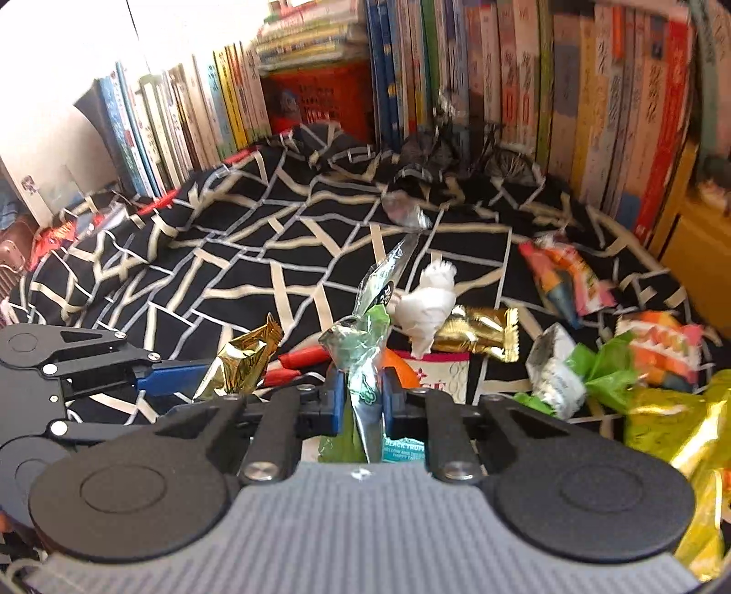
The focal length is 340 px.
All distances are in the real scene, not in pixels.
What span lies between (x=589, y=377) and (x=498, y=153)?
23.4cm

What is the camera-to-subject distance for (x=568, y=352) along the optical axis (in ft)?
0.560

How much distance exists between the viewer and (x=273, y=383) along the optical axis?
0.218 meters

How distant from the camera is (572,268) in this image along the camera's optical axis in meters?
0.218

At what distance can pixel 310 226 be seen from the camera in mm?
344

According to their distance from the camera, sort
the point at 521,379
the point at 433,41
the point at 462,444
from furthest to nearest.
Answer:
the point at 433,41 → the point at 521,379 → the point at 462,444

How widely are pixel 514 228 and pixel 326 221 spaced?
187 mm

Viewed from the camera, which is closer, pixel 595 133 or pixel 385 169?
pixel 595 133

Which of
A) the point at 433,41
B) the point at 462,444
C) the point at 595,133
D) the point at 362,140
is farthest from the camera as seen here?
the point at 362,140

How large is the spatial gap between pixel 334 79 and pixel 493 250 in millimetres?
291

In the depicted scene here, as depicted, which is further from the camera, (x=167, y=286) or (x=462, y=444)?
(x=167, y=286)

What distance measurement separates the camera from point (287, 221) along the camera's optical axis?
1.182 ft

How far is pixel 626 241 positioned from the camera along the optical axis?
22.4 cm

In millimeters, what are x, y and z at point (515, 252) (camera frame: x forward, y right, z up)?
(275, 134, 36)

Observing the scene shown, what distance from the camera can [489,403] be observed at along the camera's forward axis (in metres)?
0.084

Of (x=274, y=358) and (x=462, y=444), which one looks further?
(x=274, y=358)

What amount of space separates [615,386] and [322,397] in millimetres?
162

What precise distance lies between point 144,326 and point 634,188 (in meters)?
0.475

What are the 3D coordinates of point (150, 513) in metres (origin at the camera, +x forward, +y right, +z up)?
(0.039, -0.034, -0.036)

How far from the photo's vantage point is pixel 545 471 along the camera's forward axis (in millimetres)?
51

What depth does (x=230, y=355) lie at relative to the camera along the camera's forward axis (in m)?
0.164

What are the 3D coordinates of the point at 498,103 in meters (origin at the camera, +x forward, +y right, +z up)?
(0.286, 0.138, 0.193)
